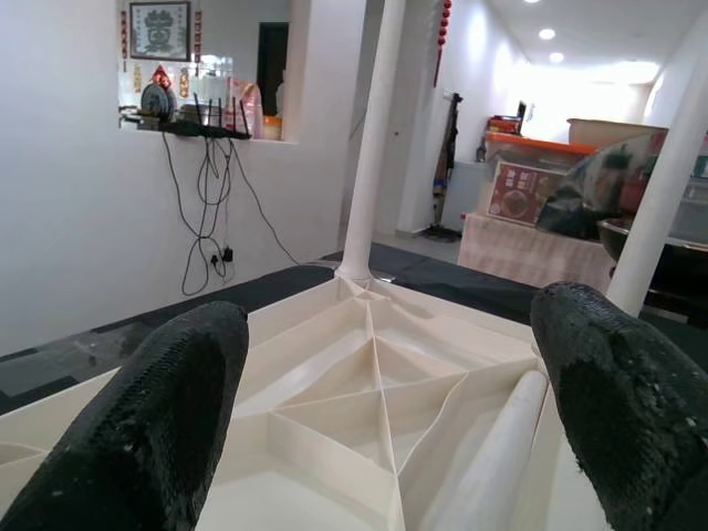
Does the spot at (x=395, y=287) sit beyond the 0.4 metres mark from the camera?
yes
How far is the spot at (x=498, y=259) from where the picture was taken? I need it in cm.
139.5 centimetres
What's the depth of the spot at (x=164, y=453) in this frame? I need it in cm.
6.6 centimetres
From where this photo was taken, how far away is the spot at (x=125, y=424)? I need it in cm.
6.3 centimetres
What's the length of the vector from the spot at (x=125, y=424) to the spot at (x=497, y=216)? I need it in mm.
1432 millimetres
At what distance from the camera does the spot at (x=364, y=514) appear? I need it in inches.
8.8 inches
